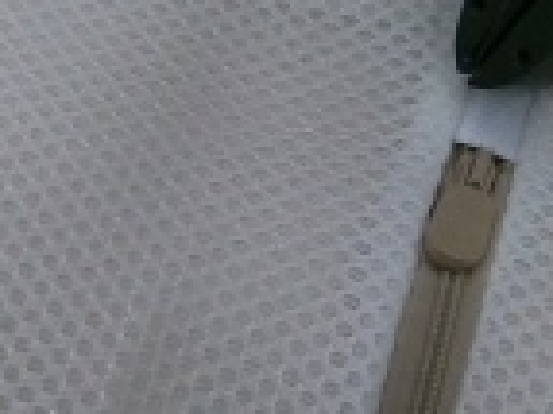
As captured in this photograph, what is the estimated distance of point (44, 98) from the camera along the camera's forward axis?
16.3 centimetres

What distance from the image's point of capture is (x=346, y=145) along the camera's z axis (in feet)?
0.54

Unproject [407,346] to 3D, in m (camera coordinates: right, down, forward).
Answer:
(0.023, 0.025, 0.148)

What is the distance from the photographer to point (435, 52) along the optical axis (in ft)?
0.58

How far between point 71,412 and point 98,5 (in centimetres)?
8.3

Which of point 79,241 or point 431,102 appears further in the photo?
point 431,102

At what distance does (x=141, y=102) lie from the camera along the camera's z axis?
165mm

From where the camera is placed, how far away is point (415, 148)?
0.545 feet

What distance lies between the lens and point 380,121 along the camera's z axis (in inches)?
6.60

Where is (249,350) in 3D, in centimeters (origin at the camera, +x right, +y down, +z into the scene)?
(-0.5, 2.5, 14.6)

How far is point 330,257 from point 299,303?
0.035 ft

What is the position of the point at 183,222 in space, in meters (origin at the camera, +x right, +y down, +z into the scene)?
(-0.017, 0.003, 0.155)

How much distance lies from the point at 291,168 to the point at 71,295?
4.8 cm

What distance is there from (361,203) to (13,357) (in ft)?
0.23

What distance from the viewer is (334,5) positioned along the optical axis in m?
0.18

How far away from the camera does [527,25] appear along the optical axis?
149mm

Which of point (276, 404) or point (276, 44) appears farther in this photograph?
point (276, 44)

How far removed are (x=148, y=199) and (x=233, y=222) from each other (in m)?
0.02

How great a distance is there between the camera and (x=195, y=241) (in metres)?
0.15

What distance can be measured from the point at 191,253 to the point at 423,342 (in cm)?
4.4

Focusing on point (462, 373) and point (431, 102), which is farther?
point (431, 102)
